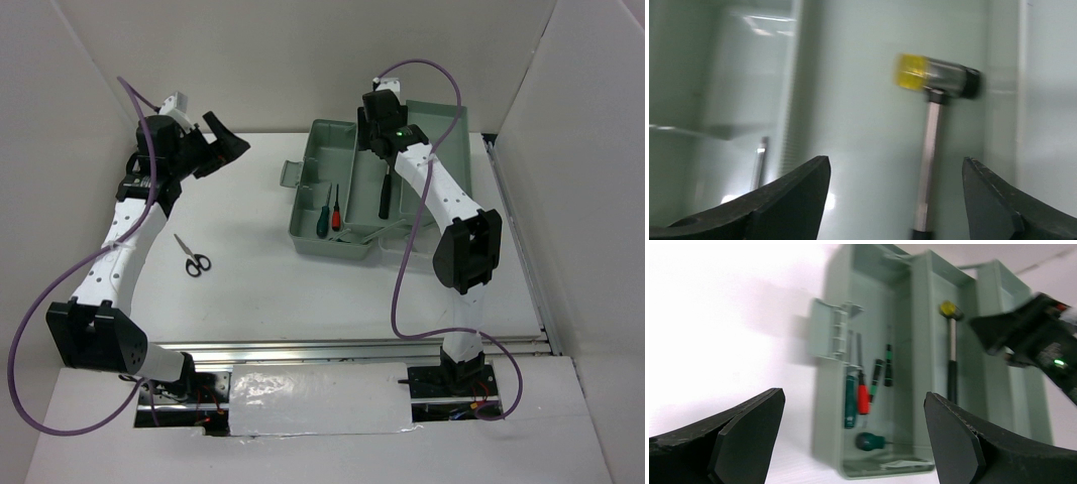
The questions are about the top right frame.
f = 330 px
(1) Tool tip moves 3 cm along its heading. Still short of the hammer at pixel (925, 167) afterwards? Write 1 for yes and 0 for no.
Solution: 1
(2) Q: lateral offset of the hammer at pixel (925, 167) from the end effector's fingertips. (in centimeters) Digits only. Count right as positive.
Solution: 1.8
